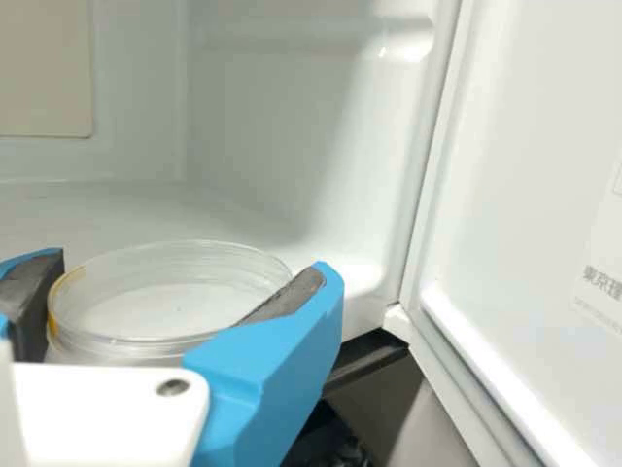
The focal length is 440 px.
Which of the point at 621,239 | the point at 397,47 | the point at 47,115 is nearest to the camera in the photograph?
the point at 621,239

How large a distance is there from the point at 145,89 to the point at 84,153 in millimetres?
68

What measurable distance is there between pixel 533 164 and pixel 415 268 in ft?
0.259

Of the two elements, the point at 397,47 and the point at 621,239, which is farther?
the point at 397,47

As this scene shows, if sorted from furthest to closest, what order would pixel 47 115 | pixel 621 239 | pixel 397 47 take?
pixel 47 115
pixel 397 47
pixel 621 239

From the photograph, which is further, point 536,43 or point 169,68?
point 169,68

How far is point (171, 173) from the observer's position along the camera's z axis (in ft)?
1.240

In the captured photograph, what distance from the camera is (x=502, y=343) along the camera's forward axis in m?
0.190

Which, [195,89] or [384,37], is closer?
[384,37]

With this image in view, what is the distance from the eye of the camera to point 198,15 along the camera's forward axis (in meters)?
0.335

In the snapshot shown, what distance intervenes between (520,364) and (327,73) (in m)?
0.178

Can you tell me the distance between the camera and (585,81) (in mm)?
159

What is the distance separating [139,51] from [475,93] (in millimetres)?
253

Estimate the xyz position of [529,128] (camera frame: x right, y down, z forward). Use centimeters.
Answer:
(8.9, -4.3, 18.0)

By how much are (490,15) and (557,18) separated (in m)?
0.033

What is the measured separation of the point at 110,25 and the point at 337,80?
0.184 meters

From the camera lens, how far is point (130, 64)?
1.088 feet

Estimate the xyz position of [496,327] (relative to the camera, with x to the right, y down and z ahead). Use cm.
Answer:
(8.2, 4.2, 19.4)

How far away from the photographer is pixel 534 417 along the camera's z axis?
0.544 ft

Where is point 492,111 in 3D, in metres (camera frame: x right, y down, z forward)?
(0.081, -0.054, 0.197)

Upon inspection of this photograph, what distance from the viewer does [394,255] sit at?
0.235m

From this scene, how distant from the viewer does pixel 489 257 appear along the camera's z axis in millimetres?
199

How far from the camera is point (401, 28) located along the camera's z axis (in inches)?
8.30
